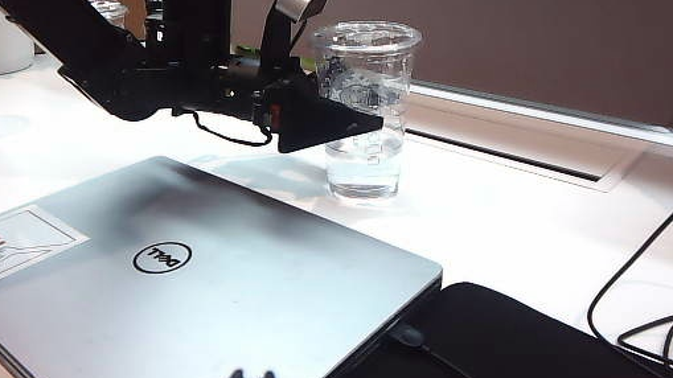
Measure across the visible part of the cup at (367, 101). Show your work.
Real size ≈ 15.4 cm
Edges: (367, 21), (367, 198)
Apparent size = 198 - 21 = 177 px
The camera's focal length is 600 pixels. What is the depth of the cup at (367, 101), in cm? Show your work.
Depth = focal length * real size / apparent size = 600 * 15.4 / 177 = 52.2 cm
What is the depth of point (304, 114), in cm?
48.7
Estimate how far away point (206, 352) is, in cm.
33.4
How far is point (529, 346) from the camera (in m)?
0.347
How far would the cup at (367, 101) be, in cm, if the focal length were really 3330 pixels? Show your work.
Depth = focal length * real size / apparent size = 3330 * 15.4 / 177 = 289.7 cm
